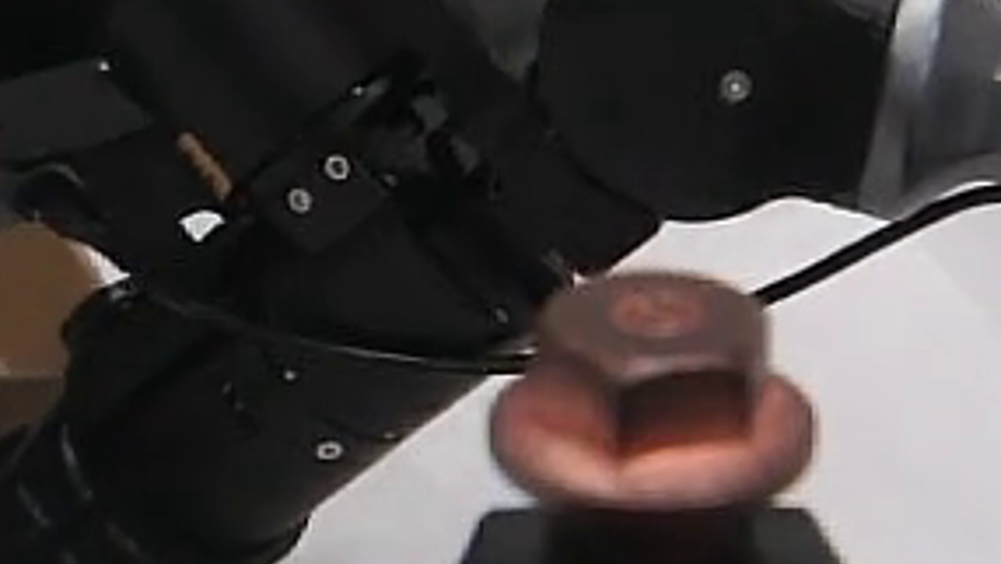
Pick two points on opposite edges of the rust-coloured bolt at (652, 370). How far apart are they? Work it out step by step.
Real span: about 1.5 cm
Edge pixels: (652, 274), (652, 509)
Span in pixels = 509 - 274 = 235 px
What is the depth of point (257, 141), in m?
0.347
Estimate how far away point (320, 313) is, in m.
0.357
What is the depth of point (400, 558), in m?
0.547
